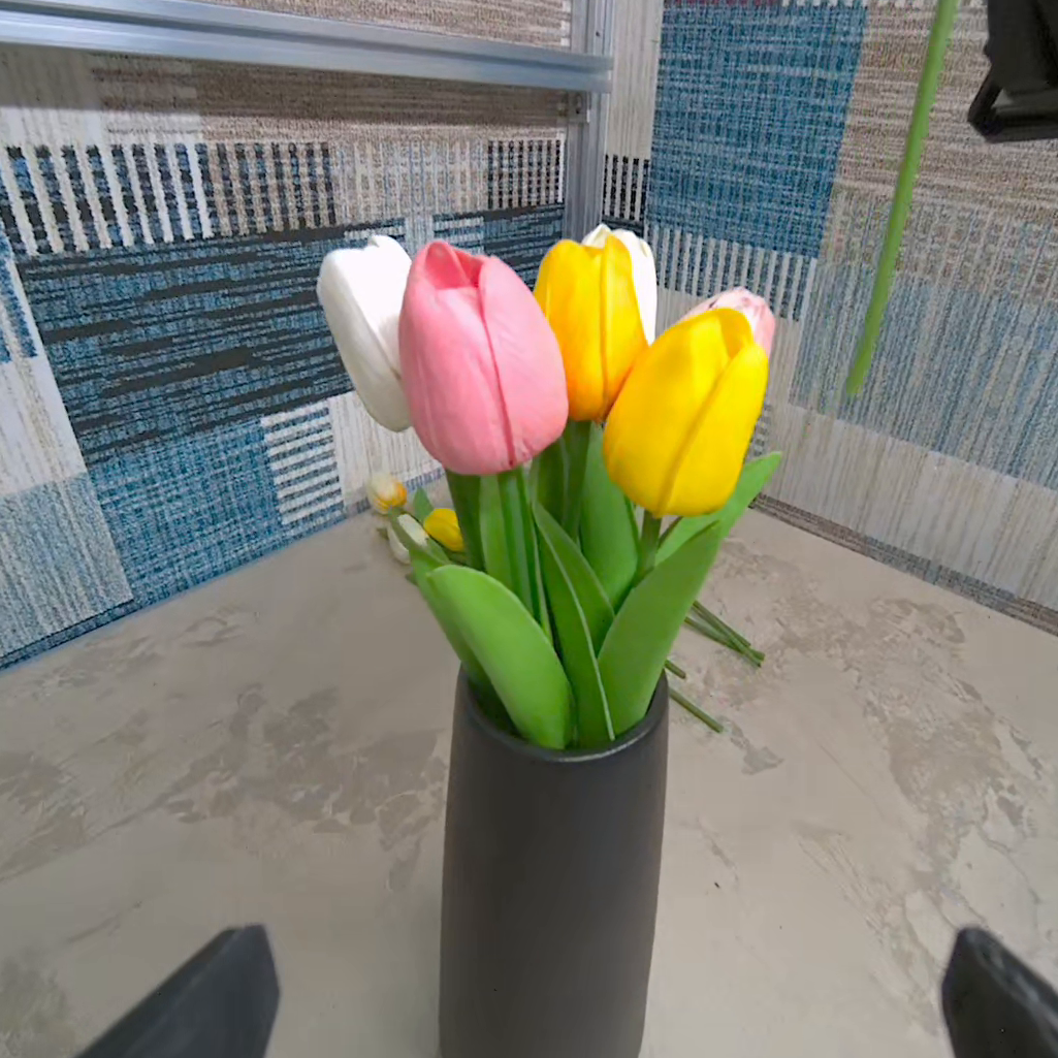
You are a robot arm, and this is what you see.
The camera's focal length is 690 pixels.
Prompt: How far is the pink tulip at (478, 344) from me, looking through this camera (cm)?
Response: 13.8 centimeters from the camera.

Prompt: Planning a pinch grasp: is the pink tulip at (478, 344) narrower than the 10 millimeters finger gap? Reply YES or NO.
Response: NO.

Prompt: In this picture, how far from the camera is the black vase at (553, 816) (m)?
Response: Estimated at 0.208 meters.

